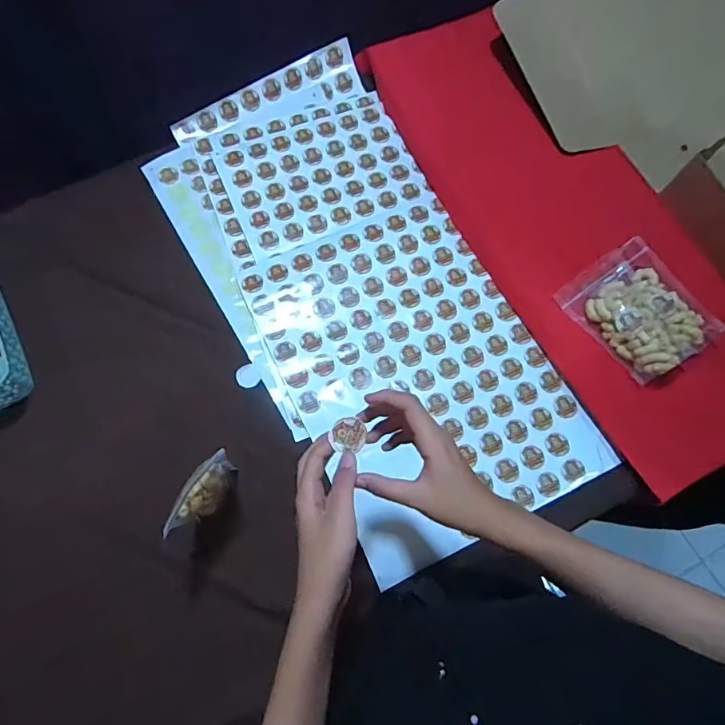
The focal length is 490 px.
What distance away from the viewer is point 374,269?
2.339 ft

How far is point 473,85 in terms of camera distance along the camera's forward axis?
80.5 cm

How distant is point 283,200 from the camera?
29.26 inches

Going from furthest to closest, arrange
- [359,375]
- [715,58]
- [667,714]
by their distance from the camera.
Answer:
[715,58] > [359,375] > [667,714]

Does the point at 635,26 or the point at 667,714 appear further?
the point at 635,26

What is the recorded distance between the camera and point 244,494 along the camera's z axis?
60.3 centimetres

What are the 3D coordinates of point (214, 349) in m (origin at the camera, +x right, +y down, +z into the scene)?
(-0.202, -0.017, 0.654)

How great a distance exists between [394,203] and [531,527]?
532 mm

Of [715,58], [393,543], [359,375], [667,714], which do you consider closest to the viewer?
[667,714]

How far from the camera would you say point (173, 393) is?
2.042ft

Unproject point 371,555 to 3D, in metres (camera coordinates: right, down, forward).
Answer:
(0.010, 0.238, 0.593)

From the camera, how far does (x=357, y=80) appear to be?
2.693ft

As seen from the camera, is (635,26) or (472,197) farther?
(472,197)

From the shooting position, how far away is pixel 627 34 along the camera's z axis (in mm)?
709

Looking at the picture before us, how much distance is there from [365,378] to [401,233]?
0.230 metres

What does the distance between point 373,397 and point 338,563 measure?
133 millimetres

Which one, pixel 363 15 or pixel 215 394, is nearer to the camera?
pixel 215 394

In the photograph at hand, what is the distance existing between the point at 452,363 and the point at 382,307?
12.6 cm

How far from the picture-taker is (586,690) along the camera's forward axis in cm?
33.7

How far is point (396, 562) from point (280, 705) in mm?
275

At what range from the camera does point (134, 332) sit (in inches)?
25.52

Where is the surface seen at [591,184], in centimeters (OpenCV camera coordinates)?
(36.3, -28.3, 79.4)

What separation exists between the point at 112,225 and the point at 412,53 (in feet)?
1.794
